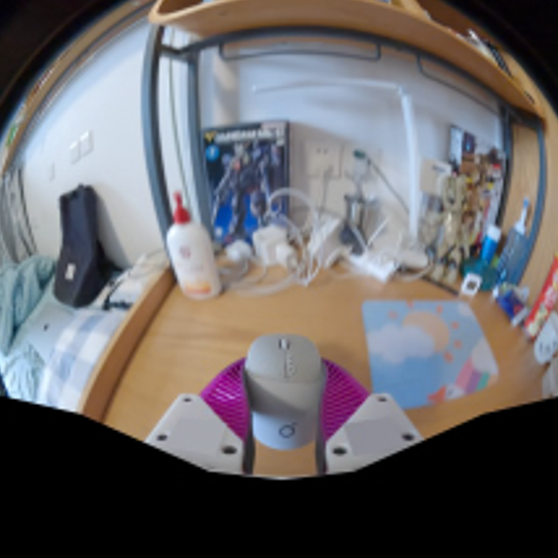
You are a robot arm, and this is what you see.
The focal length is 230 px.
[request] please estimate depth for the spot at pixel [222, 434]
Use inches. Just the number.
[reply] 2.9
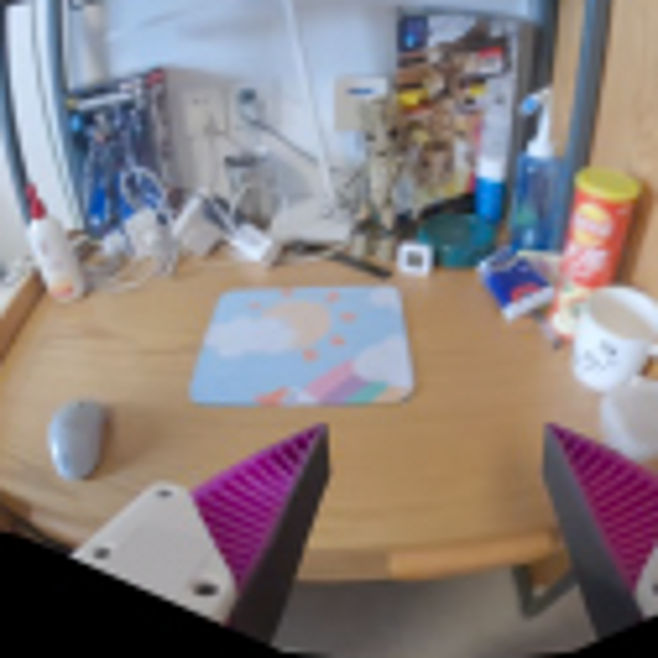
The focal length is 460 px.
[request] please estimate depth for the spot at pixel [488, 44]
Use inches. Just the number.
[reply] 21.9
